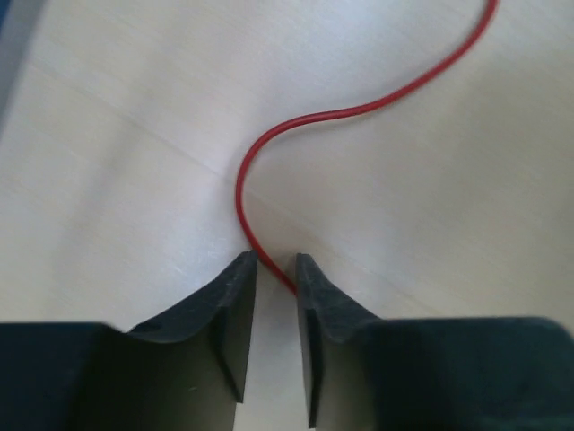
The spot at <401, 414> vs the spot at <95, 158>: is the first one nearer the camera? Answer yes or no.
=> yes
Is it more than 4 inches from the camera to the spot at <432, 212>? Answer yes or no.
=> yes
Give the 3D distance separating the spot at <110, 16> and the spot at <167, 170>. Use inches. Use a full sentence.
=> The distance separating the spot at <110, 16> and the spot at <167, 170> is roughly 2.4 inches.
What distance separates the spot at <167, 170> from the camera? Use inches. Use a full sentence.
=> The camera is separated from the spot at <167, 170> by 5.7 inches.
